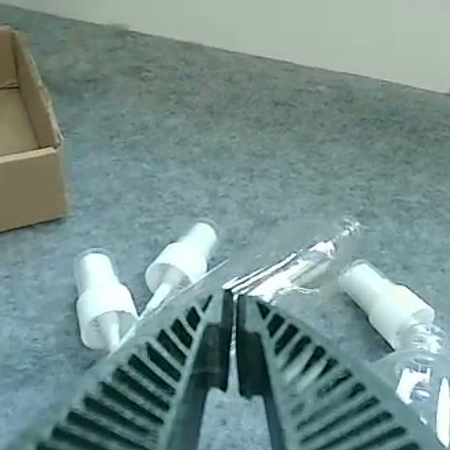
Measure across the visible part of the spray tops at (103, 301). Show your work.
True size ~ 2.2 cm
Opposite edges: (76, 302), (132, 300)
Size in pixels = sqrt((132 - 76)**2 + (302 - 300)**2) = 56 px
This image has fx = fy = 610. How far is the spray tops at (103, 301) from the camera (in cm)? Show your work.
Depth = focal length * true size / size in pixels = 610 * 2.2 / 56 = 24.0 cm
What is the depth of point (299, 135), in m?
0.392
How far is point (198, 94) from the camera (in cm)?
42.3
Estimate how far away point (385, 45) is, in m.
0.448
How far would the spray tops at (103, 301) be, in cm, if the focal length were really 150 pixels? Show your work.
Depth = focal length * true size / size in pixels = 150 * 2.2 / 56 = 5.9 cm
